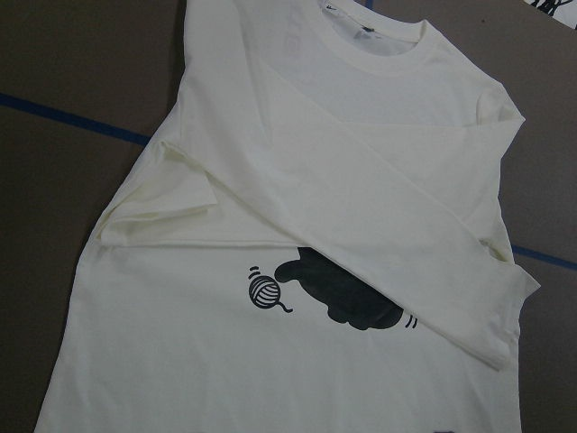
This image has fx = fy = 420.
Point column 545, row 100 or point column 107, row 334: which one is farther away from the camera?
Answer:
Point column 545, row 100
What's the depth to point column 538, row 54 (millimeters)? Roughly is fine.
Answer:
634mm
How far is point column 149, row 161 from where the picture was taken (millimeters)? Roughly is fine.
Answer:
374mm
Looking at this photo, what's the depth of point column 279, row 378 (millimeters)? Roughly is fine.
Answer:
383mm
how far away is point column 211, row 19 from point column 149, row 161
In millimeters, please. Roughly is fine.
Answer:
169mm
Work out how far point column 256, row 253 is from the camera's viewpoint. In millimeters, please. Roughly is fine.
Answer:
399mm
